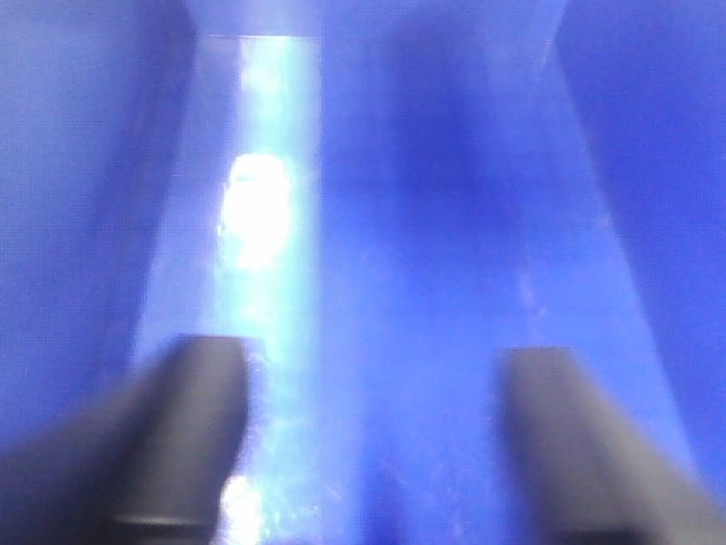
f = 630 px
the spot at pixel [540, 306] distance to camera: 360 mm
sensor-to-spot at pixel [521, 310] distance: 358 mm
camera depth of the spot at pixel [383, 535]: 291 mm
